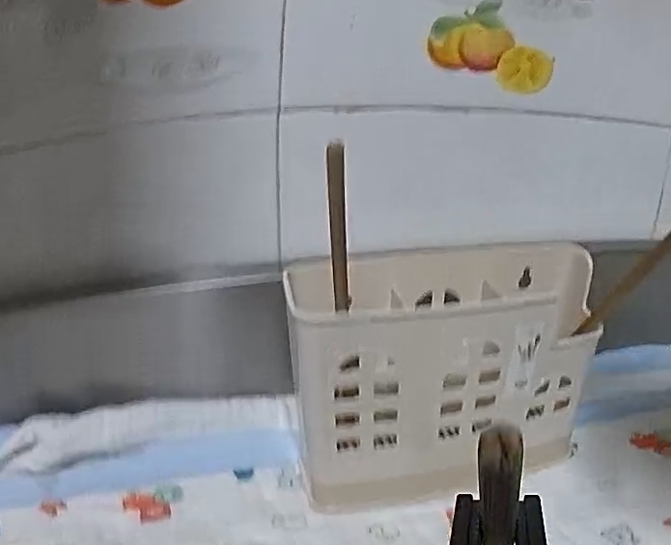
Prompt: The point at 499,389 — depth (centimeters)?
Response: 33.6 cm.

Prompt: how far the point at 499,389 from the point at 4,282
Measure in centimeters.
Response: 36.1 cm.

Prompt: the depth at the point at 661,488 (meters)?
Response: 0.347 m.

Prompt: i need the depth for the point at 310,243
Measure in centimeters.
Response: 43.7 cm.

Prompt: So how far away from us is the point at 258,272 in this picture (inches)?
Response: 17.2 in.

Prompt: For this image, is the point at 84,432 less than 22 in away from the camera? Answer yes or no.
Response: Yes.

